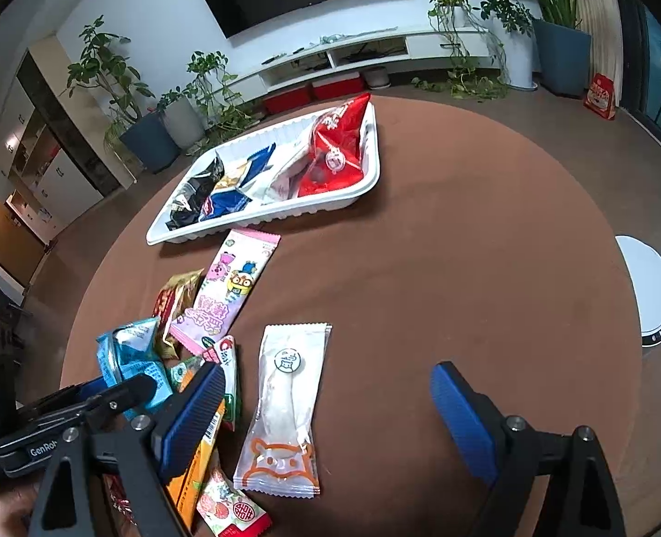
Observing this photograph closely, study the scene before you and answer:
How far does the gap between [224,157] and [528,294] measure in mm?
421

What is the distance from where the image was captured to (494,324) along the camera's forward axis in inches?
5.62

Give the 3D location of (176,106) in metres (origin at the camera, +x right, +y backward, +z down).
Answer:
(-1.170, -1.679, -1.271)

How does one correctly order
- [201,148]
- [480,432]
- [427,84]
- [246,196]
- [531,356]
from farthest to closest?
[201,148] > [427,84] > [246,196] > [531,356] > [480,432]

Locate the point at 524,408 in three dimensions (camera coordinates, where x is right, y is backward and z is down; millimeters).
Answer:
(102, -109, 71)

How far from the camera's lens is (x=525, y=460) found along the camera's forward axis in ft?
0.154

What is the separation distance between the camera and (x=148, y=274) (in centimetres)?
29.7

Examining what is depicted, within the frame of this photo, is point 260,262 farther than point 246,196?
No

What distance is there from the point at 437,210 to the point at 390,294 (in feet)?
0.274

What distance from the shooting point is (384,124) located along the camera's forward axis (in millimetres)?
325

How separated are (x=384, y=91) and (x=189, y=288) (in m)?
1.911

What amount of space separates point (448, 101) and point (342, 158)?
1565 millimetres

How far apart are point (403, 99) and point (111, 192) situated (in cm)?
341.6

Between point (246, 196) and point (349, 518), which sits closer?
point (349, 518)

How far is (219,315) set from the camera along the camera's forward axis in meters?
0.196

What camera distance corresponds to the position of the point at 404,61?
1512 mm

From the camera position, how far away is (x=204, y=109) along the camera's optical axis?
164.1 cm

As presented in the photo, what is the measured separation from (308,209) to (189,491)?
23.2 centimetres

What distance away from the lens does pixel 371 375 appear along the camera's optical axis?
0.492 feet

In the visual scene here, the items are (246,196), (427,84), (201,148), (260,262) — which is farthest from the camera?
(201,148)

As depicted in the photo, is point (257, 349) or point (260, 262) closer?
point (257, 349)

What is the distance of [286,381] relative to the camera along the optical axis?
0.510 feet

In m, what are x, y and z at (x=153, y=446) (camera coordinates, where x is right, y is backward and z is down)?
(-0.049, -0.055, 0.048)
